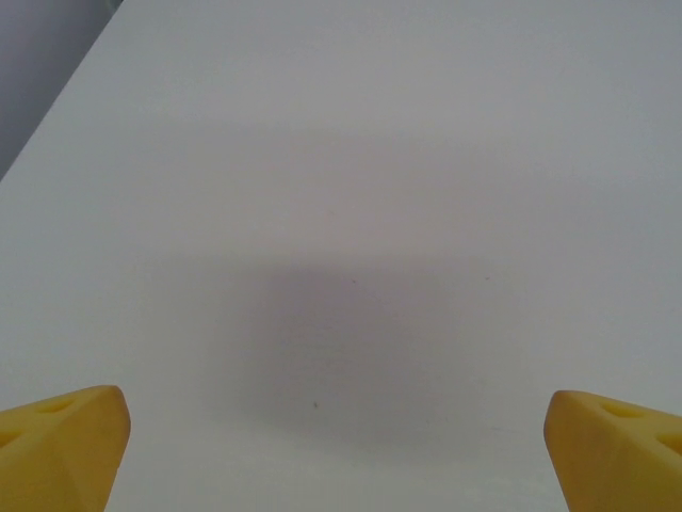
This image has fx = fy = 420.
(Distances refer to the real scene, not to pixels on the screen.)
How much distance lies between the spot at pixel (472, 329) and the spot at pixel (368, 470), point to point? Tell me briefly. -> Looks like 8.4 cm.
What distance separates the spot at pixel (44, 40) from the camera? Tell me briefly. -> The depth is 36.6 cm.
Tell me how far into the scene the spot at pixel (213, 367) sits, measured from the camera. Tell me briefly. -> Close to 21.1 cm.
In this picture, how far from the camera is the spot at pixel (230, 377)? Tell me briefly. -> I'd estimate 20.8 cm.
